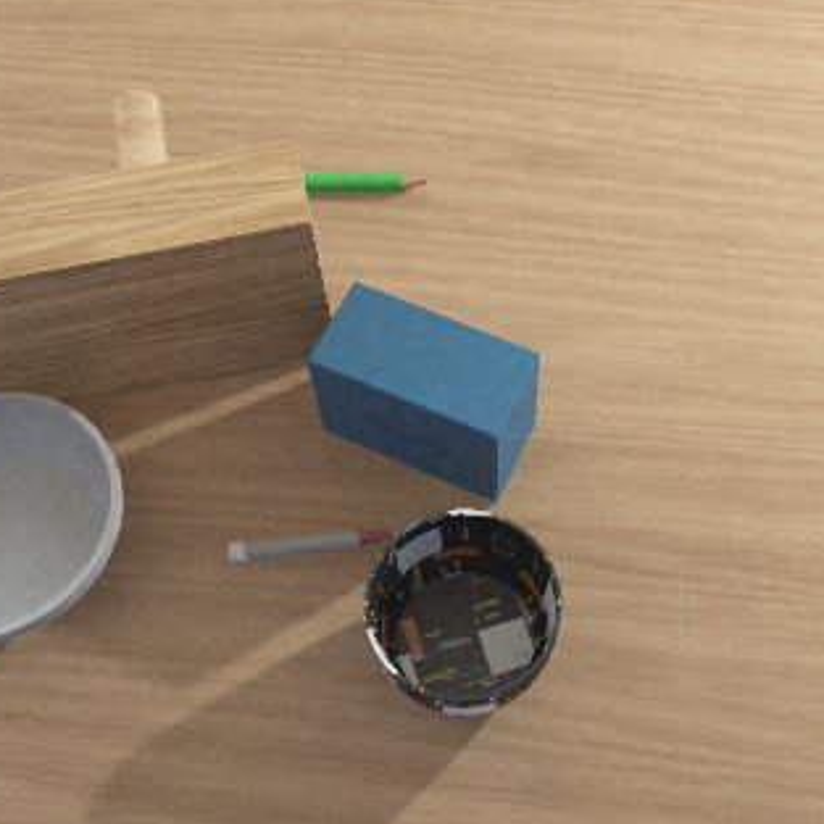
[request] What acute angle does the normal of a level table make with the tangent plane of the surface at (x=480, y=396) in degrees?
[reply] 90
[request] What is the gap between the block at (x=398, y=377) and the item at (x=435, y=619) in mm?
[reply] 31
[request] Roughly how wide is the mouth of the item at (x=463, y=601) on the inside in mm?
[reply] 84
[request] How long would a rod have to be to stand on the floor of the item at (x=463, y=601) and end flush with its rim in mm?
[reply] 54
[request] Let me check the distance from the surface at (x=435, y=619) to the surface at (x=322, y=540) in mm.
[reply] 70
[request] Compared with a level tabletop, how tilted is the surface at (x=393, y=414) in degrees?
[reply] 90
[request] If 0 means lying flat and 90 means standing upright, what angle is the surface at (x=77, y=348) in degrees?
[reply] 90
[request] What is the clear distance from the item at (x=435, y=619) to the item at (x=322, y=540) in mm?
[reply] 27
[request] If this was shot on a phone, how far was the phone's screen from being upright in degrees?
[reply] 63
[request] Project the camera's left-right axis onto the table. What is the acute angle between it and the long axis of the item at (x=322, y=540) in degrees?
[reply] 5
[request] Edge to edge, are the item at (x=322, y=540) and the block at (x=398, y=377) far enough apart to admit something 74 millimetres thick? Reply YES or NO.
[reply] NO
